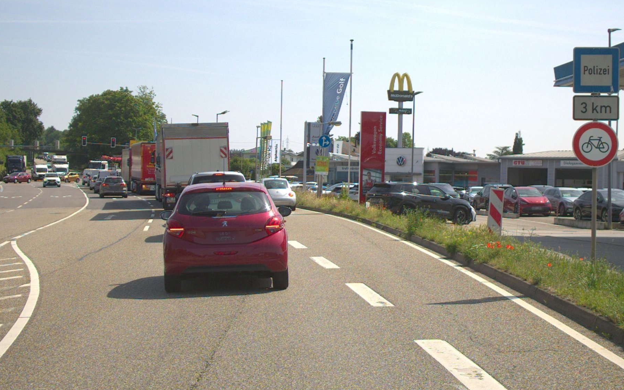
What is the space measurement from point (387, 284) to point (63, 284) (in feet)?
16.1

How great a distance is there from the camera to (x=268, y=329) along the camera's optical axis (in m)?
11.8

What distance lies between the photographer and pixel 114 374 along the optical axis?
9.39 metres

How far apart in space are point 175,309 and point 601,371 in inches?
246

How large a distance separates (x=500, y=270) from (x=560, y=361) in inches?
319

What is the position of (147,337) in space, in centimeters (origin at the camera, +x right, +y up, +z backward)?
(-160, -138, -1148)

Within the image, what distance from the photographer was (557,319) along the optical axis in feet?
40.5

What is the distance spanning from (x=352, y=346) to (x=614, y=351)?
229 centimetres

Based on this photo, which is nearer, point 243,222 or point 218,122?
point 243,222

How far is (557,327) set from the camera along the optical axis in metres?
11.7

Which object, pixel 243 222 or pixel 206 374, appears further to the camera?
pixel 243 222

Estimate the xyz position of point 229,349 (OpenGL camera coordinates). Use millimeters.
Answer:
(-733, -1364, -10524)

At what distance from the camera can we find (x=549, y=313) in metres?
12.9

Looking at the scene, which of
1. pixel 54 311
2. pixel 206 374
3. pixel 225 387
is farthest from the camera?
pixel 54 311

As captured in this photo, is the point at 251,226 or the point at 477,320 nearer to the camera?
the point at 477,320

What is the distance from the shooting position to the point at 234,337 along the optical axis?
11283 millimetres

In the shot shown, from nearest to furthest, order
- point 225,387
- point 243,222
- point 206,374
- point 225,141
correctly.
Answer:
1. point 225,387
2. point 206,374
3. point 243,222
4. point 225,141

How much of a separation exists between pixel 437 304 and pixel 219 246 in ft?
9.98

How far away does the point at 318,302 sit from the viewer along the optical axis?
14531 millimetres

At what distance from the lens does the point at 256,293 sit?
1576cm

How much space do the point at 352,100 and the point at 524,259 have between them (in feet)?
147

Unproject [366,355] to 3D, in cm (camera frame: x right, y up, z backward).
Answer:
(47, -135, -1001)

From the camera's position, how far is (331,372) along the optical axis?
9.27m
